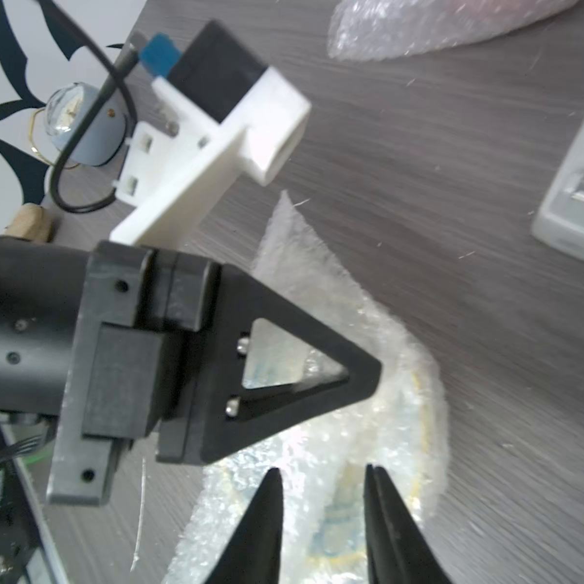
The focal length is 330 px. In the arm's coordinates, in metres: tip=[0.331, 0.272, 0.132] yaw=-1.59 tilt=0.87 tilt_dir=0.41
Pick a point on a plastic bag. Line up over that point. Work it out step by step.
Plastic bag: at (392, 430)
Where the gripper would land: (422, 443)
Error right in the picture ≈ -0.004 m
Error up in the picture ≈ 0.009 m
Picture right, in the arm's axes = (cos(yaw), sin(yaw)) = (cos(-1.59), sin(-1.59)) = (-0.019, -1.000)
Picture up, in the arm's axes = (-sin(yaw), cos(yaw)) = (1.000, -0.019)
Move = error right · picture right + error up · picture up = -0.004 · (-0.019, -1.000) + 0.009 · (1.000, -0.019) = (0.009, 0.004) m
Target = tip + move = (0.331, 0.272) + (0.009, 0.004) = (0.340, 0.276) m
Length of the move = √(0.009² + 0.004²) = 0.010 m
Lined up before moving (within 0.02 m)? 0.010 < 0.02, so yes
